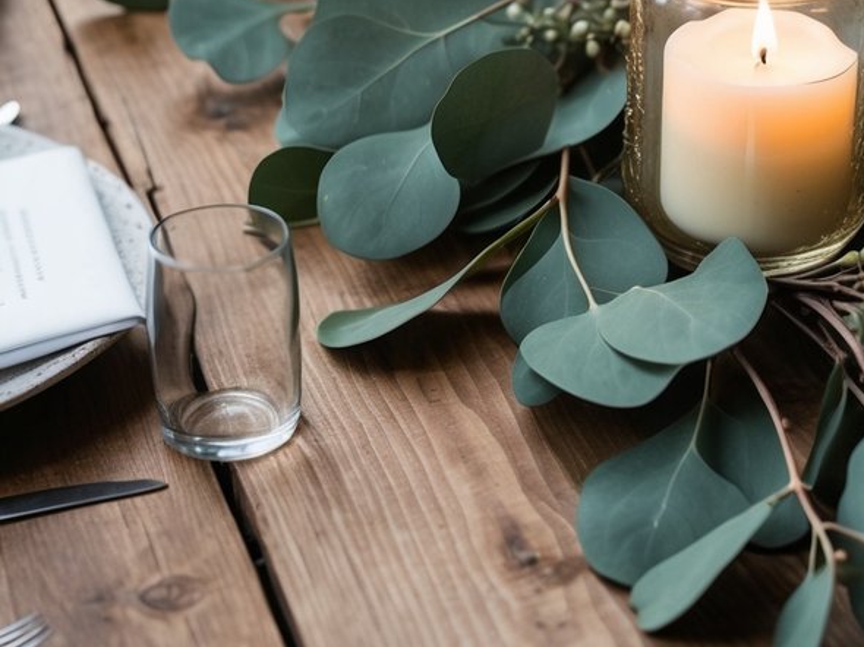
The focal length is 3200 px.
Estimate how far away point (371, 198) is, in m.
1.223
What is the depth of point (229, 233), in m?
1.163
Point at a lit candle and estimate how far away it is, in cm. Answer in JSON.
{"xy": [757, 128], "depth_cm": 117.4}
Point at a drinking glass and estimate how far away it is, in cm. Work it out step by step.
Location: (224, 331)
Edge pixels: (220, 204), (230, 458)
Apparent size = √((230 - 220)² + (458 - 204)²) = 254 px
Actual size ≈ 9.2 cm
Depth = focal length × actual size / apparent size = 3200 × 9.2 / 254 = 115.9 cm
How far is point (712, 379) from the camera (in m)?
1.167
